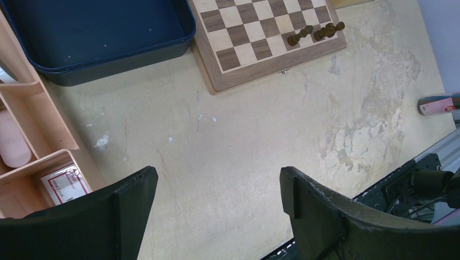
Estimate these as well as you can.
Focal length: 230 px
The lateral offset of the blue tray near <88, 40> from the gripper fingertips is 178 millimeters to the left.
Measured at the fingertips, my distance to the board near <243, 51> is 254 millimeters.
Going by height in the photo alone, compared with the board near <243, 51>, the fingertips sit lower.
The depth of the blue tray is 296 millimeters.
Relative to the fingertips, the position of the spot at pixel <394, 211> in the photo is lower.
